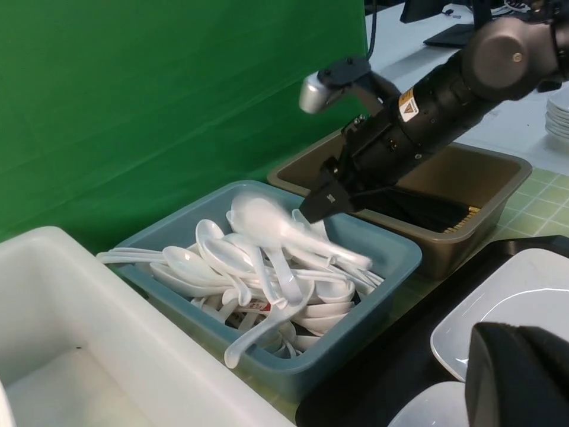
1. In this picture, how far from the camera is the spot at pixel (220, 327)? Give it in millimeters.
512 mm
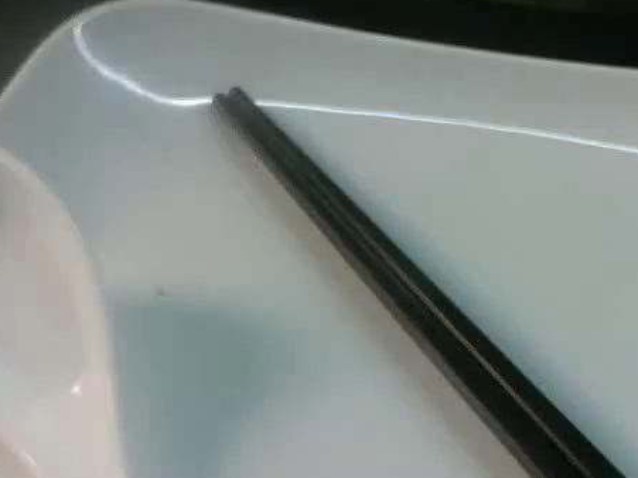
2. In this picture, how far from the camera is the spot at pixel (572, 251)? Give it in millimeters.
318 mm
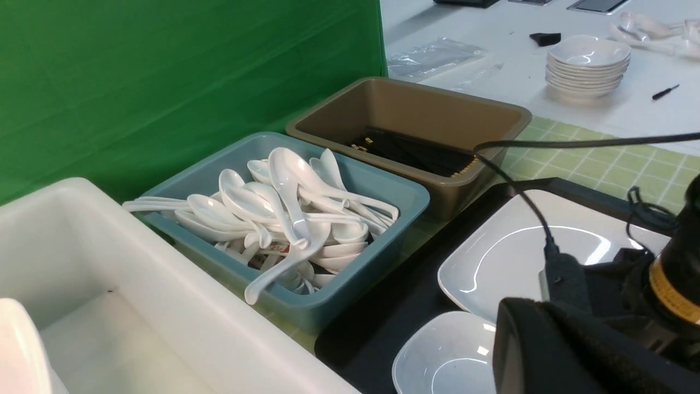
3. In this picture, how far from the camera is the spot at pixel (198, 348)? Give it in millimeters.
462 mm
